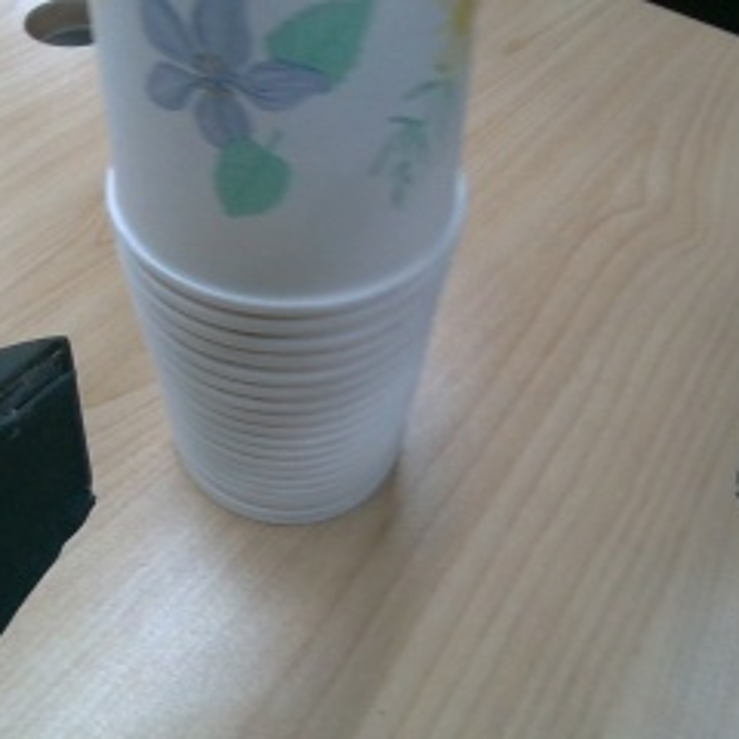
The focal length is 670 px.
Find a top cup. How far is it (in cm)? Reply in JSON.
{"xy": [284, 100], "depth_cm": 9.2}
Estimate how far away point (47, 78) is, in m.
0.313
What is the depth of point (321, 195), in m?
0.103
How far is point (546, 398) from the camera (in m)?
0.231
